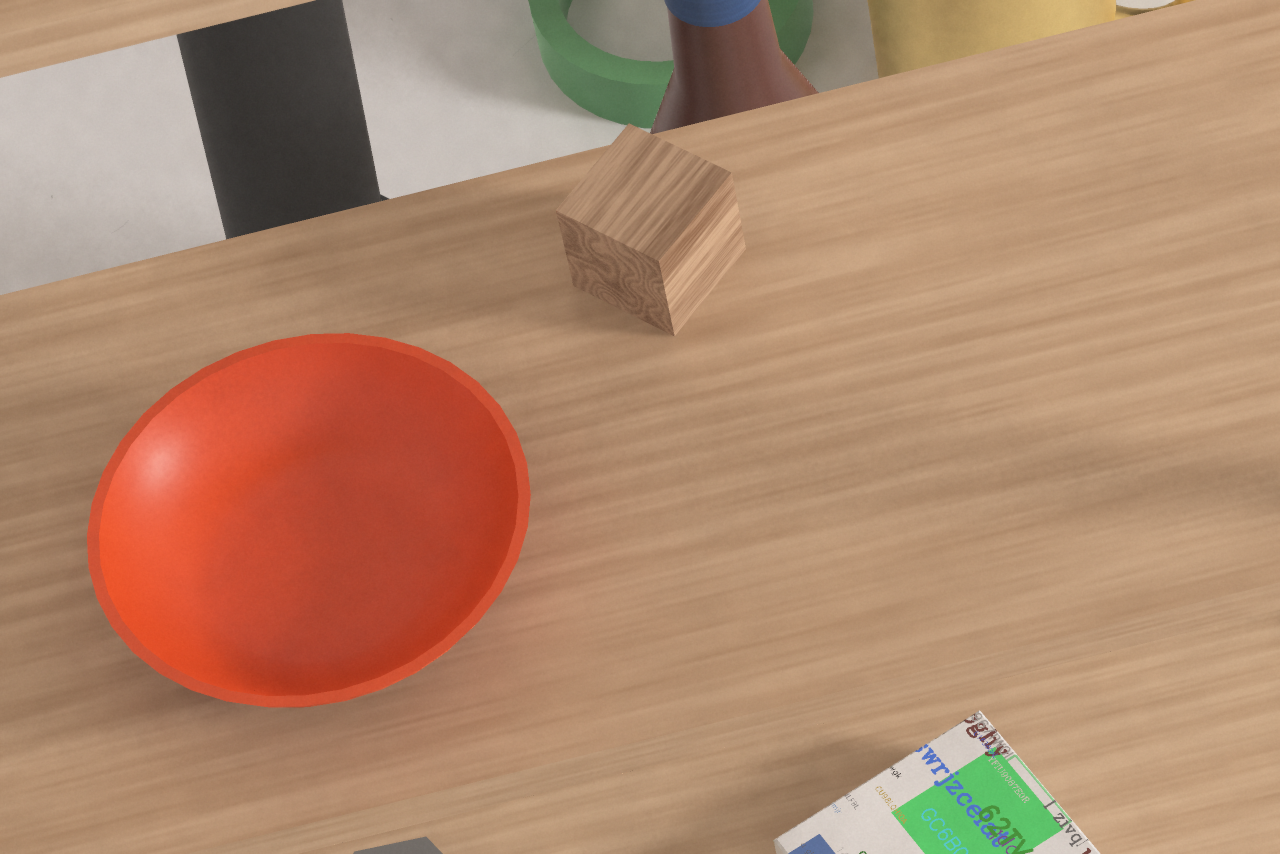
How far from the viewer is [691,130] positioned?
4.234 ft

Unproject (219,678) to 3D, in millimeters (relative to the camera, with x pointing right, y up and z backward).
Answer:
(-101, -60, -1195)

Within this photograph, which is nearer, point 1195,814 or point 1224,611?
point 1224,611

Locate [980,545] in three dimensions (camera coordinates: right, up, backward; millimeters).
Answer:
(82, -29, -1205)

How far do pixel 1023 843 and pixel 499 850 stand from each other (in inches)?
6.49

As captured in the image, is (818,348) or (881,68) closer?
(818,348)

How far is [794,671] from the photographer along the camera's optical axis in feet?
3.91

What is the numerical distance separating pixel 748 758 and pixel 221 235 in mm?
290

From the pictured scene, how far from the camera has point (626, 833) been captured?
1.52 m

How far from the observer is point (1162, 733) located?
1513mm

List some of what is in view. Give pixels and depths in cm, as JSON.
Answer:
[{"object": "cube", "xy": [651, 229], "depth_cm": 123.3}]

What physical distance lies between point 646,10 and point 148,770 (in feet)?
1.91

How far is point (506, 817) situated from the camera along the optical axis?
5.008ft

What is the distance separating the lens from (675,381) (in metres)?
1.25

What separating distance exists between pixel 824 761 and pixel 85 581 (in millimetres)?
354

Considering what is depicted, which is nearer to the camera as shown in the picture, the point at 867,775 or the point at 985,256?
the point at 985,256

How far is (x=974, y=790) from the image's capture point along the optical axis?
1.48 meters

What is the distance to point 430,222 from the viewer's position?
1.28 m
